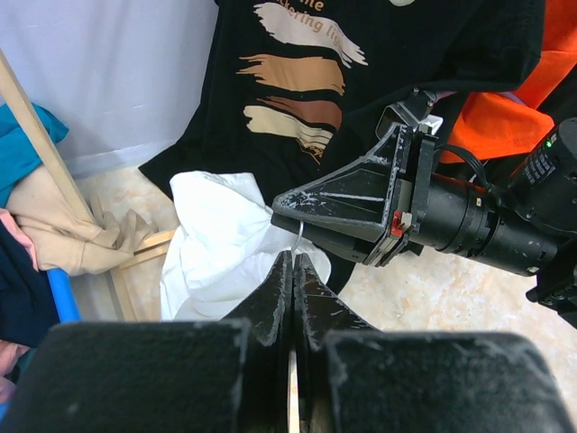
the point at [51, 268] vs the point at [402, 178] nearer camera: the point at [402, 178]
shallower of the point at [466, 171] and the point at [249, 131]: the point at [466, 171]
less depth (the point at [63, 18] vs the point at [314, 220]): the point at [314, 220]
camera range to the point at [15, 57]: 47.0 centimetres
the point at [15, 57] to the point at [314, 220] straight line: 49.9 centimetres
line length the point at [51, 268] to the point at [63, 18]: 33.1 centimetres
